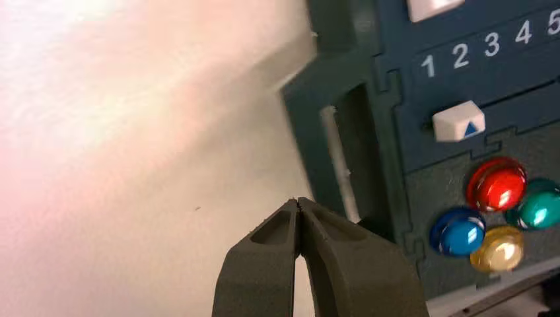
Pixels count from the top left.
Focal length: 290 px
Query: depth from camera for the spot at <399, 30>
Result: About 11.4 cm
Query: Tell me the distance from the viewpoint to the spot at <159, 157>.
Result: About 22.0 cm
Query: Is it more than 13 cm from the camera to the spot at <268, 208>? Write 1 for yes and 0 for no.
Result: 1
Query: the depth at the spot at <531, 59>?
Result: About 12.6 cm
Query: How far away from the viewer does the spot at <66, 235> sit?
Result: About 23.5 cm
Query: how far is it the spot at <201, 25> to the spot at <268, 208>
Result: About 15.2 cm
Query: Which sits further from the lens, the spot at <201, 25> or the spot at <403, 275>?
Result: The spot at <201, 25>
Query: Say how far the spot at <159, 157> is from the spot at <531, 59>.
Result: About 22.9 cm
